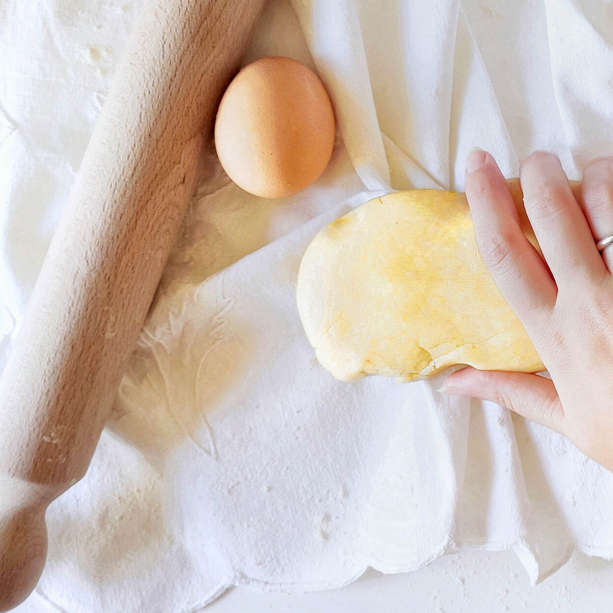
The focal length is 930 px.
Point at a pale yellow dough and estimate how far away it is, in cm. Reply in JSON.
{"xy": [455, 302], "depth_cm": 36.4}
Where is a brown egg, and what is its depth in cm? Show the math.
Pixel: (274, 128)
Edge pixels: (269, 197), (281, 56)
Size in pixels = sqrt((281 - 269)**2 + (197 - 56)**2) = 142 px
Actual size ~ 5.4 cm
Depth = focal length * actual size / size in pixels = 930 * 5.4 / 142 = 35.4 cm
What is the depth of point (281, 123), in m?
0.35
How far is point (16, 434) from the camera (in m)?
0.35
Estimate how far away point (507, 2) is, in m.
0.40
